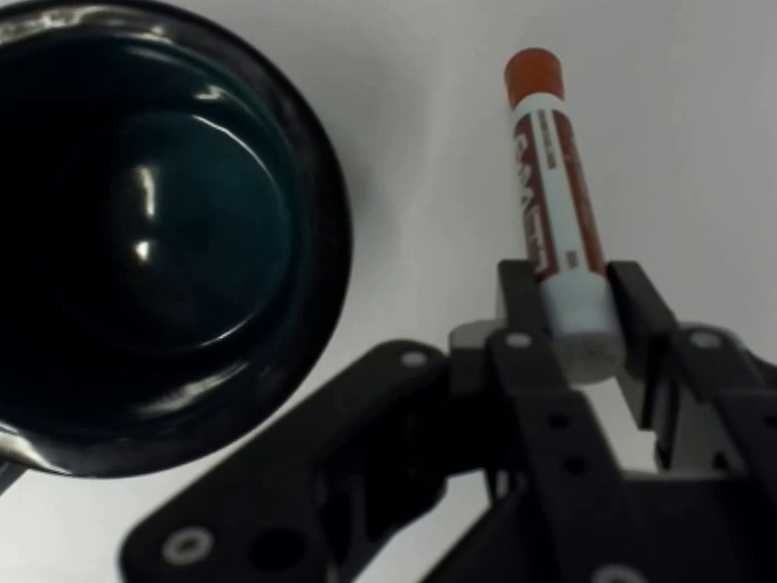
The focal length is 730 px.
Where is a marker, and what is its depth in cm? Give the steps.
Pixel: (554, 186)
Edges: (522, 224), (592, 208)
Size in pixels = √((592 - 522)² + (224 - 208)²) = 72 px
Actual size ≈ 1.7 cm
Depth = focal length · actual size / size in pixels = 730 · 1.7 / 72 = 17.2 cm
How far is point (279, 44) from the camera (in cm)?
25.0
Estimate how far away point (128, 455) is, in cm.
15.4
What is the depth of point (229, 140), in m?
0.236
